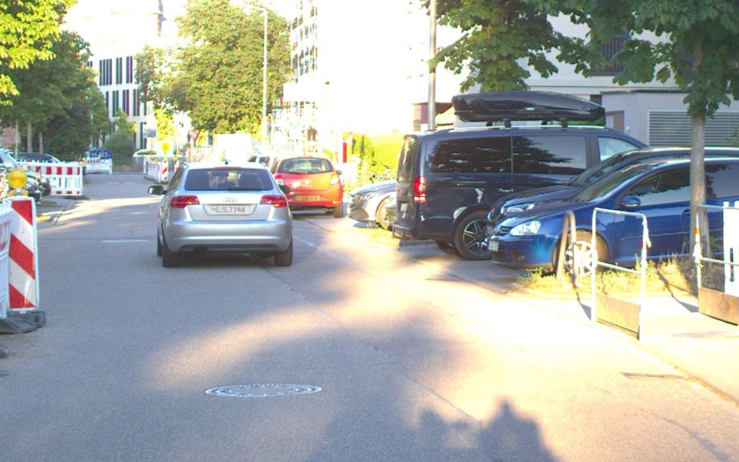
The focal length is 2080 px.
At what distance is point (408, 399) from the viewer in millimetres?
13371

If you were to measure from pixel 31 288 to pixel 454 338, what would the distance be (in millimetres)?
4257

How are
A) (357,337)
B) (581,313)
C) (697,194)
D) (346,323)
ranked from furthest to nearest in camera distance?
(697,194)
(581,313)
(346,323)
(357,337)

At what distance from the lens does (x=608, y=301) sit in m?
22.0

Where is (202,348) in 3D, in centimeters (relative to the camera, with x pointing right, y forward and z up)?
(-136, 1686, -95)

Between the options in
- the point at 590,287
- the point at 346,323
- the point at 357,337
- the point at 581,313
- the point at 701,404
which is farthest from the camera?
the point at 590,287

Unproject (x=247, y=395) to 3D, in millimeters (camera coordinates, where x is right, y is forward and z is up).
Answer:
(-798, 13614, -1068)

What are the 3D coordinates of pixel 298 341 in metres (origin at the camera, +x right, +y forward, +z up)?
(-0.60, 17.41, -0.91)

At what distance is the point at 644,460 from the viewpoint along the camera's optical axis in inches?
427

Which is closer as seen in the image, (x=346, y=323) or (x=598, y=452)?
(x=598, y=452)

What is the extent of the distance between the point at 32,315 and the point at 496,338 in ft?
14.7

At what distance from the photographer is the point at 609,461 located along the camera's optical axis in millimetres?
10835

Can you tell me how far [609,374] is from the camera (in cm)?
1531

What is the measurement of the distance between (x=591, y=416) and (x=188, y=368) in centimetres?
382

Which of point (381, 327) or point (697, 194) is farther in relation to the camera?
point (697, 194)

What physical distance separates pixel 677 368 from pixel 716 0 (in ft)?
25.8

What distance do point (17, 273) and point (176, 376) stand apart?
3.87m

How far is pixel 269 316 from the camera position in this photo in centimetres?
1984

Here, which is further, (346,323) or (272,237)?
(272,237)

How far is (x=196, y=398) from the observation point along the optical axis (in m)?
13.5

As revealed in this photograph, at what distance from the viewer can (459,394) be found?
45.1ft

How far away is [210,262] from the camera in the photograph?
2805 centimetres

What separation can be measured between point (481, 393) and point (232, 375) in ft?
6.59
